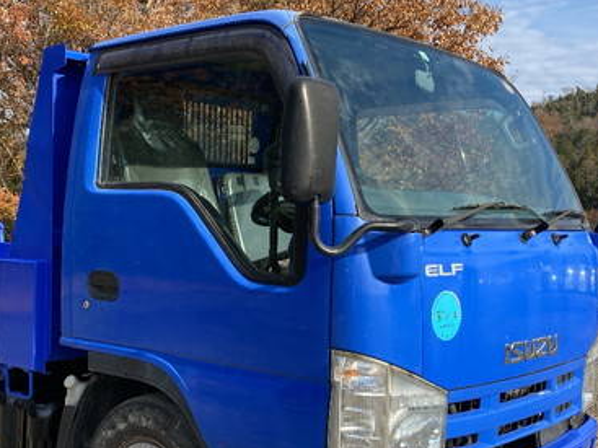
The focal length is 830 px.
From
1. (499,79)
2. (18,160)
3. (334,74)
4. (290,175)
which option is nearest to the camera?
(290,175)

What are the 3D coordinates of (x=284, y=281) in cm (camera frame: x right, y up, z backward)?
(-5, -20, -290)

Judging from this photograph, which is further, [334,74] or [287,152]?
[334,74]

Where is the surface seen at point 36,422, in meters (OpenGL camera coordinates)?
(-1.25, -0.95, -3.83)

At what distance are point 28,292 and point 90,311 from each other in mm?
403

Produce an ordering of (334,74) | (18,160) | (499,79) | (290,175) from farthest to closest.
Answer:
(18,160) → (499,79) → (334,74) → (290,175)

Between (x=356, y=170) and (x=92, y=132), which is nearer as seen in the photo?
(x=356, y=170)

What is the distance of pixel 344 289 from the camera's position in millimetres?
2726

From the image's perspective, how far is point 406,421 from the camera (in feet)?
9.14

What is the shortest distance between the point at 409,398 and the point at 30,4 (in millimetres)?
12496

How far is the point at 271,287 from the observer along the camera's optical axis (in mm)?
2925

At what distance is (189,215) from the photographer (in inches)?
125

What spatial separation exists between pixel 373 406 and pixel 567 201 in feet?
5.69

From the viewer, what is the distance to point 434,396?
2.85m

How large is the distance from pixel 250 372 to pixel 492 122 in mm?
1722

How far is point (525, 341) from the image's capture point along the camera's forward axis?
328 cm

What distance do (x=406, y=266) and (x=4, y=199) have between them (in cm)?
1255

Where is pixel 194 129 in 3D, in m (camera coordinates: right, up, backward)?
(-0.44, 0.40, -3.51)

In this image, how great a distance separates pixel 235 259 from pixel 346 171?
53 cm

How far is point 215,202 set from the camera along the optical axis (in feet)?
10.7

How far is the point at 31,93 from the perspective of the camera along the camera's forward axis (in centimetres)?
1396

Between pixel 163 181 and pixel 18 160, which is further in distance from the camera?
pixel 18 160

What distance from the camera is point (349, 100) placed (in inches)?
123
